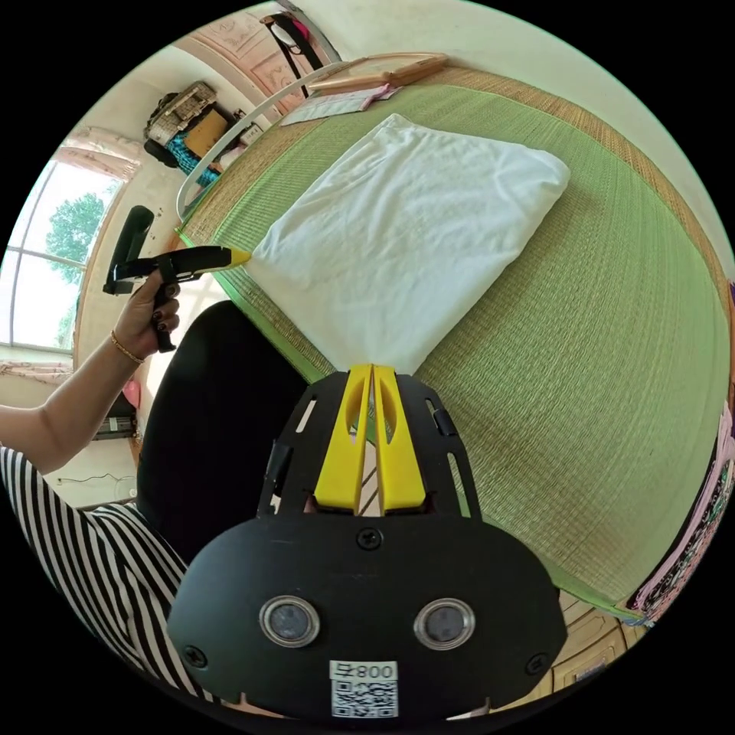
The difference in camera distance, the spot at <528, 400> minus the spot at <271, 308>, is -85 mm.
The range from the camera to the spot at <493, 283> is 174 mm.
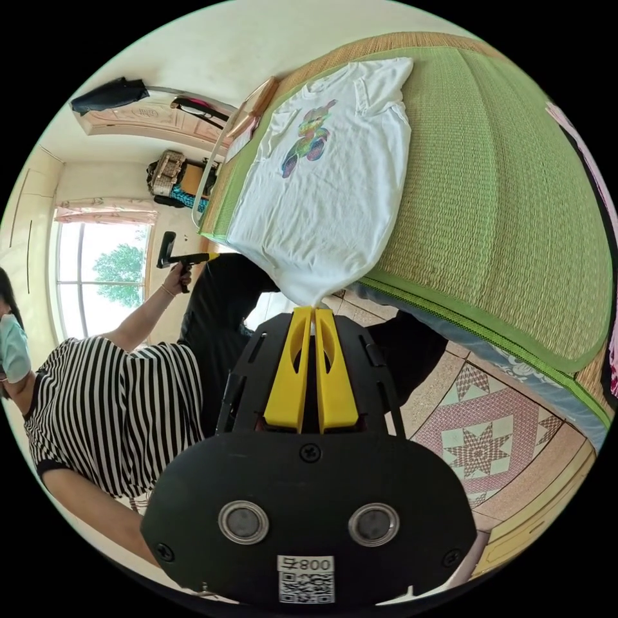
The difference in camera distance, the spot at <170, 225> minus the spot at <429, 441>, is 1421 mm.
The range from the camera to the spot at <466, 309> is 140 mm.
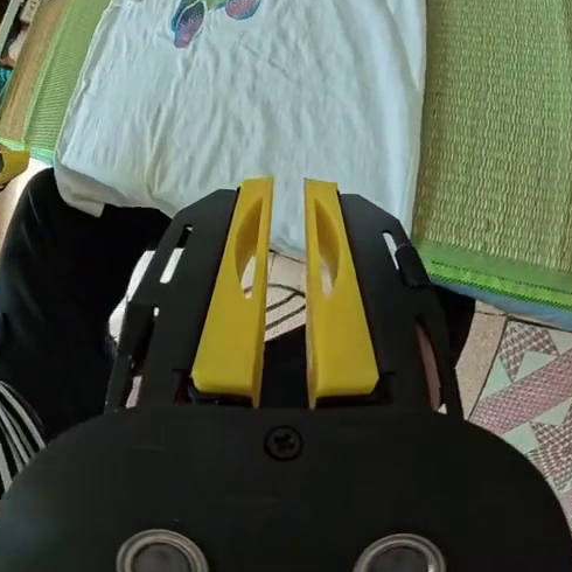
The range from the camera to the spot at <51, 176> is 440 mm.
